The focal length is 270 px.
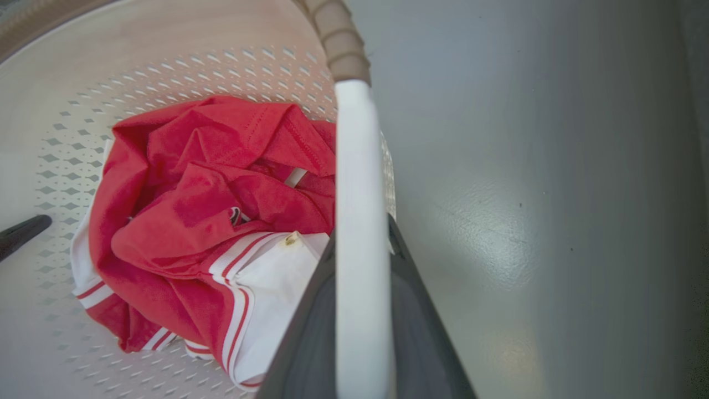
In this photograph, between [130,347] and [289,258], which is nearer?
[289,258]

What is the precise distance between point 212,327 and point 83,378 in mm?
97

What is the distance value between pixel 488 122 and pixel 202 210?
205mm

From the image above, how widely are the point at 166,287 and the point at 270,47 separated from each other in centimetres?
16.0

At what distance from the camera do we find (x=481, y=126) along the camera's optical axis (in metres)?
0.202

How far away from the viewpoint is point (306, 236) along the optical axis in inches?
7.03

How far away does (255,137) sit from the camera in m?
0.175

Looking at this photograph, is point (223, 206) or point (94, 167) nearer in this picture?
point (223, 206)

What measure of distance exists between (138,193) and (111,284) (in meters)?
0.059

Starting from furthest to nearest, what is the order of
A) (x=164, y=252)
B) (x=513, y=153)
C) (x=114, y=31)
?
1. (x=513, y=153)
2. (x=164, y=252)
3. (x=114, y=31)

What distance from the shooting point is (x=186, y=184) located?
15.6 centimetres

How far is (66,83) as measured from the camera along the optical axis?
0.502 feet

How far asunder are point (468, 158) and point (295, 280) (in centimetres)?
15.1

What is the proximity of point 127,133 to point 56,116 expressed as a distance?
0.182ft

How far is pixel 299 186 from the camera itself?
7.65 inches

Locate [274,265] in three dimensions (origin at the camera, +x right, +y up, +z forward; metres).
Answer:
(-0.050, -0.041, 0.165)

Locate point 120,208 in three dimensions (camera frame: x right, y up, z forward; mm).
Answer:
(-152, -7, 169)

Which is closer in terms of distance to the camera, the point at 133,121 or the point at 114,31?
the point at 114,31

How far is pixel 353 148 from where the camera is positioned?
0.062 meters

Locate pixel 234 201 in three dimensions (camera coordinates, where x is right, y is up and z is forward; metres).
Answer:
(-0.075, -0.003, 0.167)

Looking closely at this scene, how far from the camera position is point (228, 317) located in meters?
0.172

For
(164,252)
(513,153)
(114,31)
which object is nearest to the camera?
(114,31)

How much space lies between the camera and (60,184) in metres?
0.196
